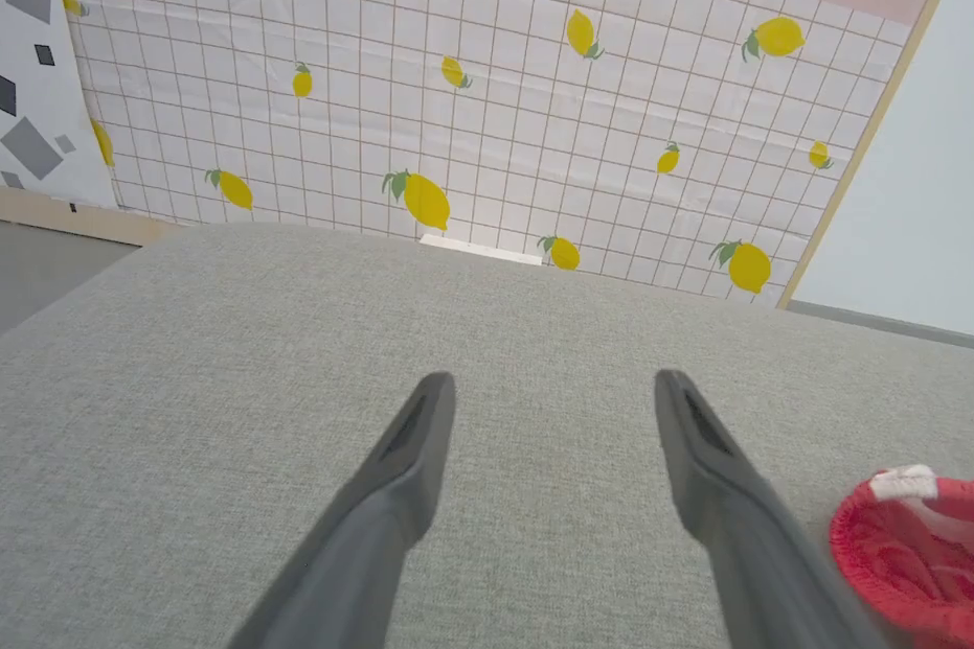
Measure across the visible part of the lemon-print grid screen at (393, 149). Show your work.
Actual size ≈ 125.3 cm
Endpoints: (113, 149), (858, 149)
Size in pixels = 858 - 113 = 745 px
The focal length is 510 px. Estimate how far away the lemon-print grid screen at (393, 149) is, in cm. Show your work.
Depth = focal length × actual size / size in pixels = 510 × 125.3 / 745 = 85.8 cm
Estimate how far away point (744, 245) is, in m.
0.90
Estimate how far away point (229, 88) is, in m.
0.81
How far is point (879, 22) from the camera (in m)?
0.71
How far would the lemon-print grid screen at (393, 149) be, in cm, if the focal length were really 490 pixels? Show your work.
Depth = focal length × actual size / size in pixels = 490 × 125.3 / 745 = 82.4 cm
